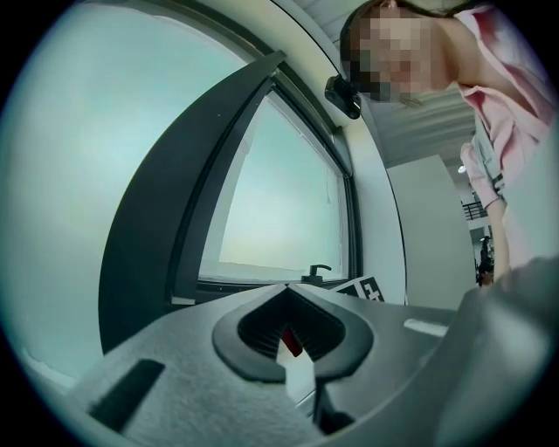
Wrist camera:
Q: How far from the camera would you say the surface at [241, 284] is, in m? Reply in plain English.
A: 0.240 meters.
Q: how far apart the surface at [353, 130] and the surface at [404, 213]
I need it in m. Reply in plain English.
A: Best guess: 0.964 meters.
Q: Find the distance between the surface at [286, 199] and the camera. I need it in m. Reply in plain English.
A: 0.468 meters from the camera.
Q: Pick the nearer of the surface at [353, 130] and the surface at [404, 213]. Reply in plain English.
A: That's the surface at [404, 213].
Q: Checking: how far is the surface at [280, 221] from my camera right now, in m? Reply in plain English.
A: I'd estimate 0.426 meters.
Q: For the log: distance between the surface at [253, 160] and the surface at [280, 221], in m? Reply in plain English.
A: It comes to 0.211 meters.
Q: What is the distance between the camera and the surface at [251, 209], in m? Reply in plain English.
A: Around 0.354 meters.
